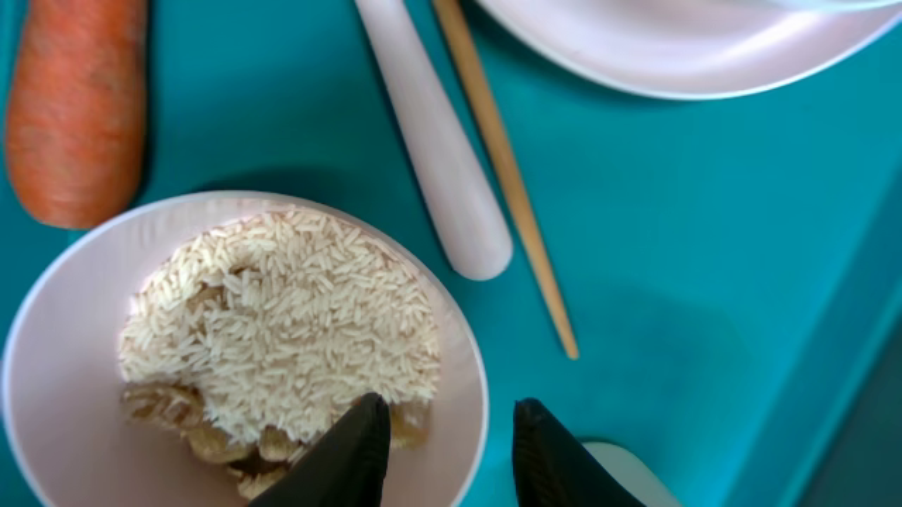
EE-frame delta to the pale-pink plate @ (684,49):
72 millimeters to the right, then 67 millimeters up, then 83 millimeters forward
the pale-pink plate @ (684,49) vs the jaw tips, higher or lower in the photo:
higher
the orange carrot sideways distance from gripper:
95 millimeters to the left
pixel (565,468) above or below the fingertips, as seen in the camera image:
below
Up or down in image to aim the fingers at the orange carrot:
up
